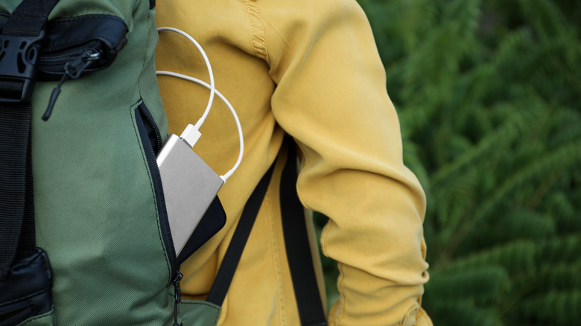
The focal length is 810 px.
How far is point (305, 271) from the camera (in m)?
0.976
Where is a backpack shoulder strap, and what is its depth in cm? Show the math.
Pixel: (239, 242)
Endpoints: (212, 303), (273, 163)
Size in pixels = sqrt((273 - 212)^2 + (303 - 163)^2) = 153 px
Actual size: about 17.2 cm
Depth = focal length * actual size / size in pixels = 810 * 17.2 / 153 = 91.1 cm
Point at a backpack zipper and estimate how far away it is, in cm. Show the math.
Pixel: (71, 74)
Endpoints: (42, 119), (94, 46)
Size in pixels = sqrt((94 - 42)^2 + (119 - 46)^2) = 90 px
Actual size: about 7.8 cm
Depth = focal length * actual size / size in pixels = 810 * 7.8 / 90 = 70.2 cm
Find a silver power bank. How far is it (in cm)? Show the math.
Pixel: (185, 187)
Endpoints: (179, 137), (179, 253)
Size in pixels = 253 - 137 = 116 px
Actual size: about 11.5 cm
Depth = focal length * actual size / size in pixels = 810 * 11.5 / 116 = 80.3 cm
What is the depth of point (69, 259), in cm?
72.5
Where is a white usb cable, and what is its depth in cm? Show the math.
Pixel: (194, 129)
Endpoints: (175, 28), (232, 174)
Size in pixels = sqrt((232 - 175)^2 + (174 - 28)^2) = 157 px
Actual size: about 15.8 cm
Depth = focal length * actual size / size in pixels = 810 * 15.8 / 157 = 81.5 cm
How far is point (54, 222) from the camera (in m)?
0.725
